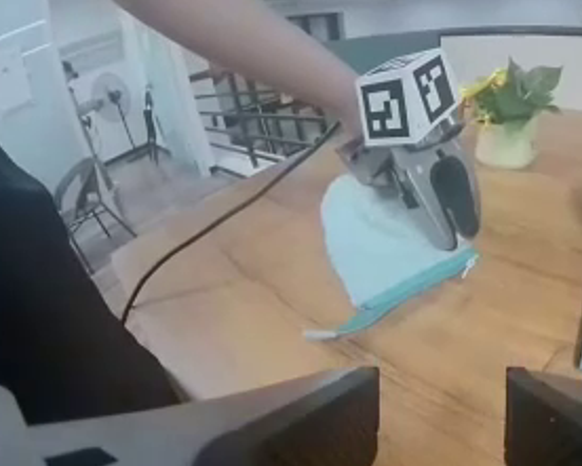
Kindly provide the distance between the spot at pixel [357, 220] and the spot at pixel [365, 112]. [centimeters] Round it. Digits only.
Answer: 13
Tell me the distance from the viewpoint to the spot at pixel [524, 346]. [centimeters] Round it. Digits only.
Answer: 20
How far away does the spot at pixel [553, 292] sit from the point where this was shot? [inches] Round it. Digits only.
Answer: 9
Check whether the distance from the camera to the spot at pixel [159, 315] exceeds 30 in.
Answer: no
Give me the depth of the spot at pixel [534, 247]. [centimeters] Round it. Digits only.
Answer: 28
